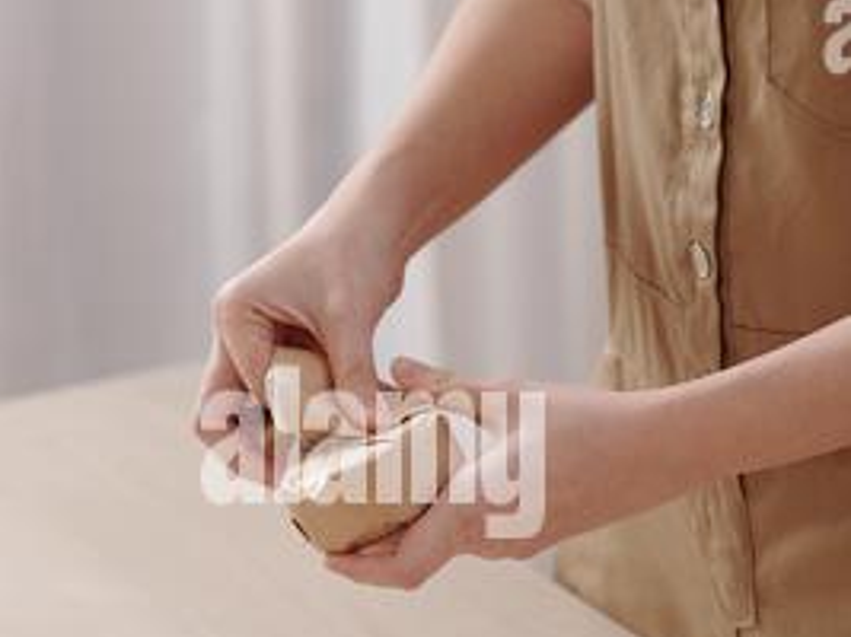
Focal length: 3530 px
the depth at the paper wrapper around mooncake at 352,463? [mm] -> Roughly 1431 mm from the viewpoint.
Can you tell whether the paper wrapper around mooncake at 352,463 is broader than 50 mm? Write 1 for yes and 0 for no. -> 1
